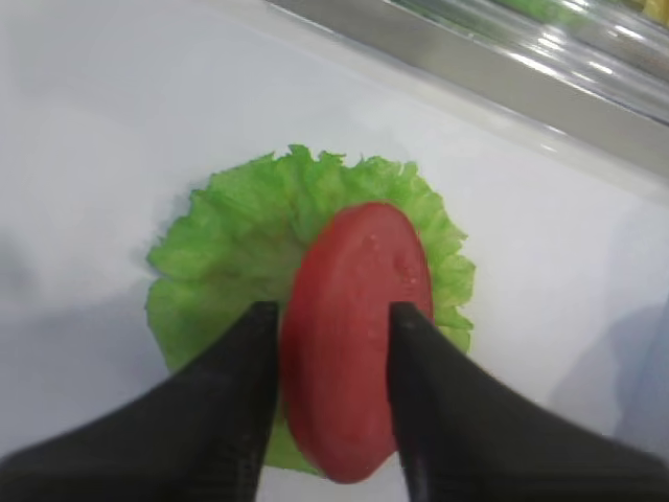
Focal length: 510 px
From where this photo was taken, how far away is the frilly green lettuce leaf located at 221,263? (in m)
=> 0.184 meters from the camera.
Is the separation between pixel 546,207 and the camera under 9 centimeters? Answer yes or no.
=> No.
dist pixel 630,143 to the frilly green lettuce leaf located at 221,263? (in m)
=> It comes to 0.177 meters.
